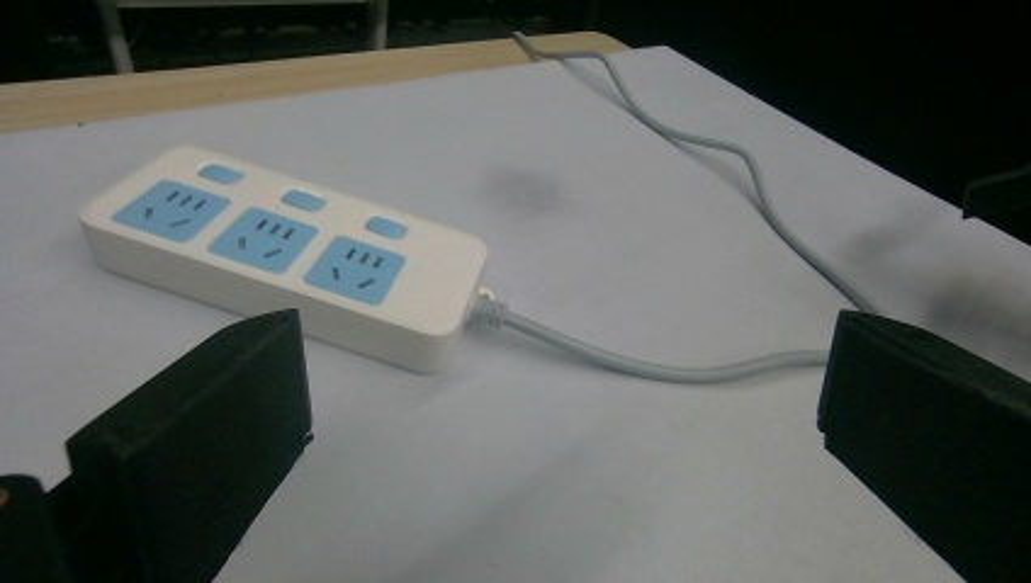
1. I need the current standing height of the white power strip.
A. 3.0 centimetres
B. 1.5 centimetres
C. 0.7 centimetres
A.
